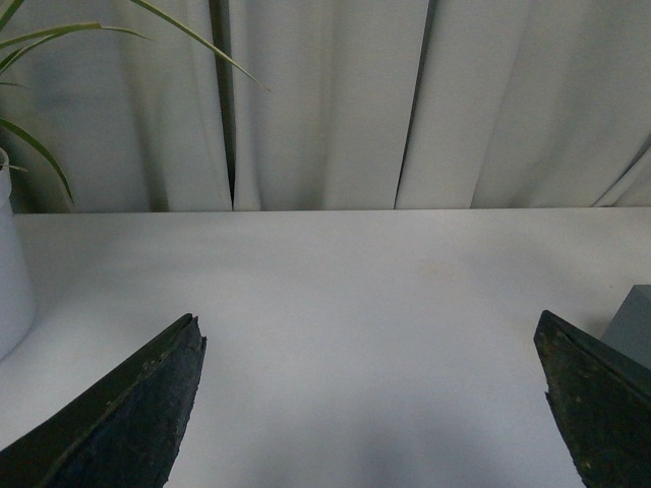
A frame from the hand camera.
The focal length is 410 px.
Q1. depth of the surface at <509, 167>
A1. 527 mm

Q2. Depth reading at the surface at <214, 395>?
A2. 295 mm

Q3. So is the surface at <592, 71> further from the camera than 300 mm, would you say? Return a boolean.
A3. True

Q4. In this image, is the surface at <364, 414> over 200 mm away from the camera? Return a boolean.
A4. True

Q5. Is the surface at <357, 160> or the surface at <561, 347> the nearer one?
A5. The surface at <561, 347>

Q6. Estimate depth: the surface at <628, 200>.
A6. 576 mm

